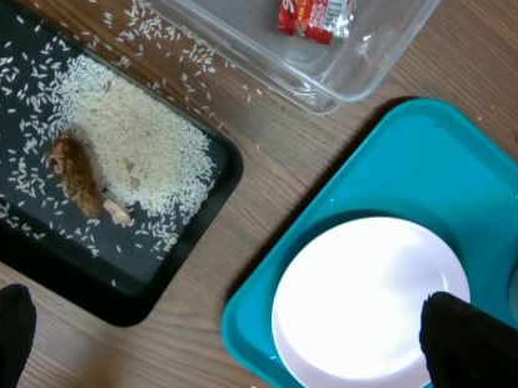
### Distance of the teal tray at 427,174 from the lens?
14.9 inches

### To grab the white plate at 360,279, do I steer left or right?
right

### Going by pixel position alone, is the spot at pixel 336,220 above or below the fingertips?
above

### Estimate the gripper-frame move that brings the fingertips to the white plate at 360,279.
right 4.9 inches; down 7.8 inches; forward 9.0 inches

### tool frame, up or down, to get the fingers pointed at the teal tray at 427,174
down

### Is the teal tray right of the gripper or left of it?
right

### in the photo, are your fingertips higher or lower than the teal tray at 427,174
lower

